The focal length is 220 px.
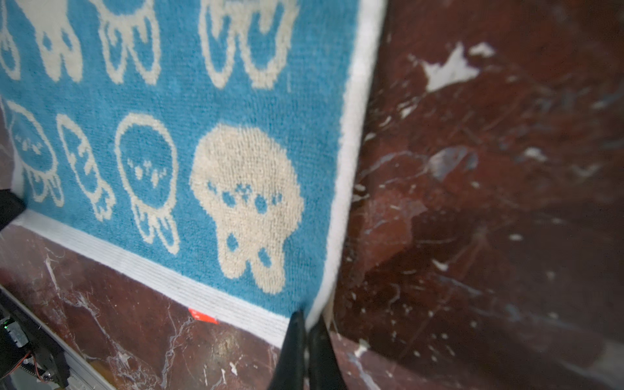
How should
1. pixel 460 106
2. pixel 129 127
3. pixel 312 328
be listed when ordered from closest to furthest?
pixel 460 106 → pixel 312 328 → pixel 129 127

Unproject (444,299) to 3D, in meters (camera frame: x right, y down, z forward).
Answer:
(0.048, 0.033, 0.075)

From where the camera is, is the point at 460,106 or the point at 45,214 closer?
the point at 460,106

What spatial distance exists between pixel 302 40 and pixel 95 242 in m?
0.198

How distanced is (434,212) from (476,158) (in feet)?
0.060

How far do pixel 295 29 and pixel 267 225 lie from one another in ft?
0.217

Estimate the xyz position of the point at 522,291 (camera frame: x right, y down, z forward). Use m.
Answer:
(0.065, 0.027, 0.065)

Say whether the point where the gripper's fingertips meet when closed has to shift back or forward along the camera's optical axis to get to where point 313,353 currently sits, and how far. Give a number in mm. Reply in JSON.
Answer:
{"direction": "back", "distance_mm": 24}

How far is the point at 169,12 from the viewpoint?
84 mm

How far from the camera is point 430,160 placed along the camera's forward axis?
0.217 ft

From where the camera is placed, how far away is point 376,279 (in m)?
0.083

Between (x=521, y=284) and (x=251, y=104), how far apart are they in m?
0.102

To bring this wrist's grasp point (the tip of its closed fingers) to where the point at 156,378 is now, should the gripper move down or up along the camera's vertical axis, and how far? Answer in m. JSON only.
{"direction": "down", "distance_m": 0.098}

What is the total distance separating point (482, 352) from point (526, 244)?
0.039 m

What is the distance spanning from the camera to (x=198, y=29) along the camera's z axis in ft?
0.267

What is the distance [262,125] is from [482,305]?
94mm

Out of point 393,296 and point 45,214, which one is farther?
point 45,214

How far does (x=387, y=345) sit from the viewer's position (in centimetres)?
8.9

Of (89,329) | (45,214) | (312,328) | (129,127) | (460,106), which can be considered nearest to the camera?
(460,106)

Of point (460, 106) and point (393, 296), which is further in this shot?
point (393, 296)

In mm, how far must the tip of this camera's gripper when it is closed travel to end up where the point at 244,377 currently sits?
76

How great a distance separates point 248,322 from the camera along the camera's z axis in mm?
117

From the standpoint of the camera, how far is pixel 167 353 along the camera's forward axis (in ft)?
0.558

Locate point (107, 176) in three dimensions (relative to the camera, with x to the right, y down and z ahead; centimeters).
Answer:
(-11.8, -1.1, 13.2)

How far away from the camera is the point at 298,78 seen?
0.072 meters

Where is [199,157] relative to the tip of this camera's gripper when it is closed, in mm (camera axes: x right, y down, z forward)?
(-45, -67, 3)

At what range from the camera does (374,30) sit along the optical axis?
0.062 meters
